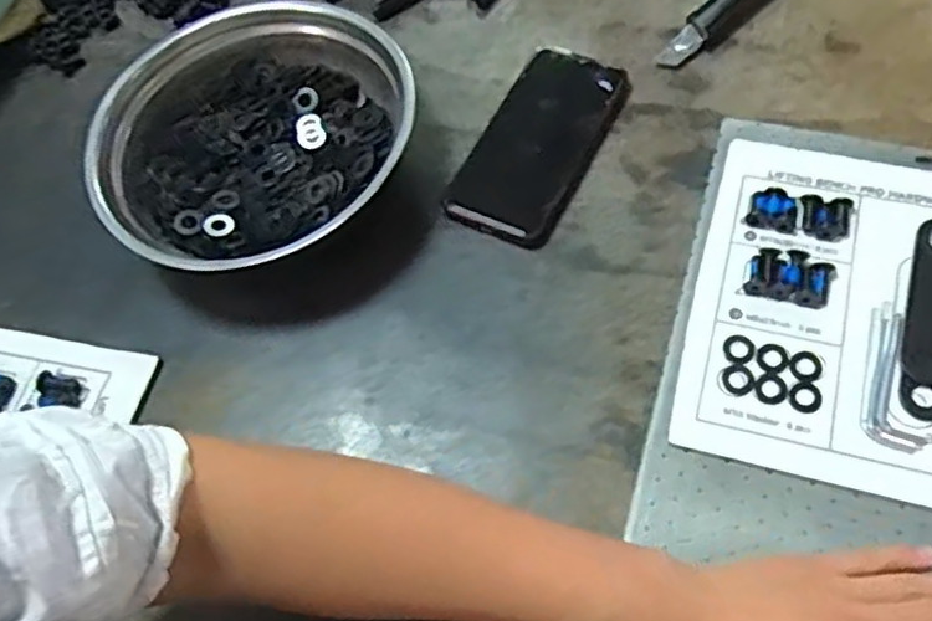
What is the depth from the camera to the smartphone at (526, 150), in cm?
58.5
